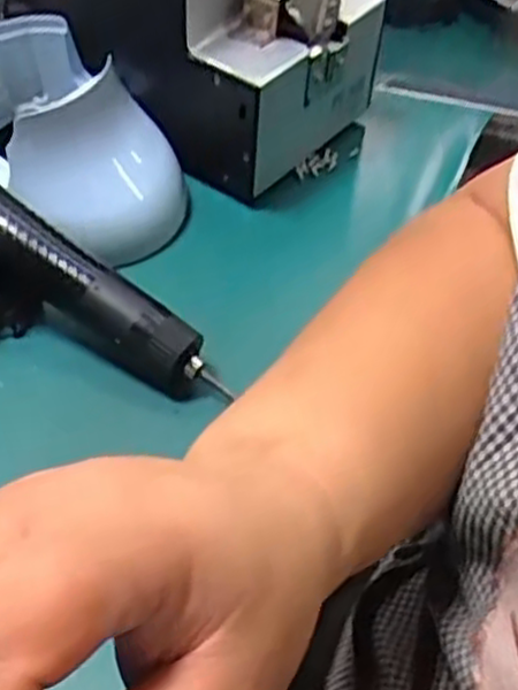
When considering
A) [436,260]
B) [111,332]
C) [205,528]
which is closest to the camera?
[205,528]

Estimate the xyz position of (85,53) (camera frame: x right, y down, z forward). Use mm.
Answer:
(-116, -187, 584)

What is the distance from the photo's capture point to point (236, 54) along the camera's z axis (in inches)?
20.77

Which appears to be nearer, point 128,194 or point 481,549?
point 481,549

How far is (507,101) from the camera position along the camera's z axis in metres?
0.68

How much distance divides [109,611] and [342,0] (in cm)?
48.7

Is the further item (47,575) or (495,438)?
(495,438)

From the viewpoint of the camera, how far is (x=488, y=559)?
0.964ft

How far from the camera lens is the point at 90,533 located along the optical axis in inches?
6.29

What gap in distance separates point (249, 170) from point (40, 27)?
0.533ft

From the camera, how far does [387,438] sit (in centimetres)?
26.5

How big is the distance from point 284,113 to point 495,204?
0.21 meters

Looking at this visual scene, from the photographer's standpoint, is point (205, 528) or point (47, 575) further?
point (205, 528)

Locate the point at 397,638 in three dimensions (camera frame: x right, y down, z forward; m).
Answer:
(0.061, 0.128, 0.360)

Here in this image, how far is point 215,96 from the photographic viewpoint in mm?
537

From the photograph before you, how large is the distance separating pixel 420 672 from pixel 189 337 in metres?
0.20

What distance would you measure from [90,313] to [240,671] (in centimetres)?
30.1

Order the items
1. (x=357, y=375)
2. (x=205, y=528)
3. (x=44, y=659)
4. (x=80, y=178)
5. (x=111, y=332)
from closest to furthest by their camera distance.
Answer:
1. (x=44, y=659)
2. (x=205, y=528)
3. (x=357, y=375)
4. (x=111, y=332)
5. (x=80, y=178)

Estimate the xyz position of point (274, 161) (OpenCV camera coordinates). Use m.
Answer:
(0.007, -0.111, 0.562)

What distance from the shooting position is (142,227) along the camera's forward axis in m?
0.54

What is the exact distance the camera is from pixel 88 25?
1.854ft

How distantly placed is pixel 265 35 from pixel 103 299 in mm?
198

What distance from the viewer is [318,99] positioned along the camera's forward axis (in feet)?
1.86
